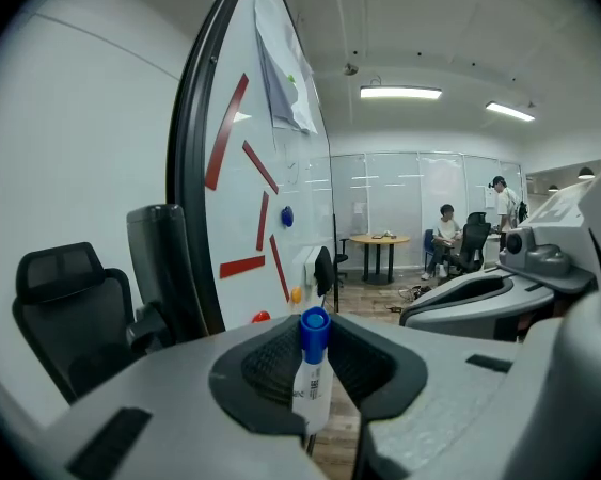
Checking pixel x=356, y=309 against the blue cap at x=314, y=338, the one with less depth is the blue cap at x=314, y=338.
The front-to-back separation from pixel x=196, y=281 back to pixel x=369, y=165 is 2.688m.
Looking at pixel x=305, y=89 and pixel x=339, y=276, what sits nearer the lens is pixel x=305, y=89.
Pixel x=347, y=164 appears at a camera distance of 2.897m.
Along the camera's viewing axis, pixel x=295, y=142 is 0.275m out.
